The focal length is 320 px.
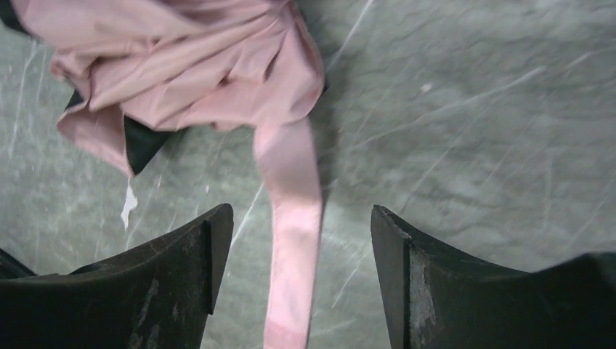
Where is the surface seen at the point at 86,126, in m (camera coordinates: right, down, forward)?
(-0.151, -0.031, 0.207)

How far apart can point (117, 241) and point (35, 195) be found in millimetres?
134

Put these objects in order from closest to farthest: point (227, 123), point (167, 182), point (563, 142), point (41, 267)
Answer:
point (563, 142) → point (227, 123) → point (167, 182) → point (41, 267)

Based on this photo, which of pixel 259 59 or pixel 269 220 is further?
pixel 269 220

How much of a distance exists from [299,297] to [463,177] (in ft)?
0.391

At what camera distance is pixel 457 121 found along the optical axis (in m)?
0.147

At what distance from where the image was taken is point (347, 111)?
17.0 centimetres

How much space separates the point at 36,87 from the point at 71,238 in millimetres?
150

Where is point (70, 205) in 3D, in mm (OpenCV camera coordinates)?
(-232, 31, 297)

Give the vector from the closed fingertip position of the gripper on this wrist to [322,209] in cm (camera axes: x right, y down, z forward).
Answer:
(1.1, 0.2, 3.4)

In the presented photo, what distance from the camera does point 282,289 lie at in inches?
7.89

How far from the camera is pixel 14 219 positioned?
0.350 meters

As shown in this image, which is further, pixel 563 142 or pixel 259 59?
pixel 259 59

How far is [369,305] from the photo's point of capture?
6.94 inches

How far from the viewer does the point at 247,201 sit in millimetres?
206

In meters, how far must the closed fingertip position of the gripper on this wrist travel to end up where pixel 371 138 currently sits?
0.054

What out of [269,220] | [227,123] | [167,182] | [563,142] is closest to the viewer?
[563,142]

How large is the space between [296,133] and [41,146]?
0.985ft

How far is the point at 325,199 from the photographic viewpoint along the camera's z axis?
18.2 cm

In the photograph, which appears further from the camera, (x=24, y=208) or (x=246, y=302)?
(x=24, y=208)

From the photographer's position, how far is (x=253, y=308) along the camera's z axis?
0.699ft

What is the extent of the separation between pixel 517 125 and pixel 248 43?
0.132 metres

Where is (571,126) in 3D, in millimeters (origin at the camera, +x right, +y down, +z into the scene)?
(107, -19, 129)

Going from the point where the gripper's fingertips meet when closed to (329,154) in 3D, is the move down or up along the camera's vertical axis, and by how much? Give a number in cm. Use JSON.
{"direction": "up", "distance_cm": 2.9}

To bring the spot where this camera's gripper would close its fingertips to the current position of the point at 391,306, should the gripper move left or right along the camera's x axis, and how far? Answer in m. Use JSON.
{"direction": "right", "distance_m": 0.033}

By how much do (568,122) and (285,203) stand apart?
14.1 cm

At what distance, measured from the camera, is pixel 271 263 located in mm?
203
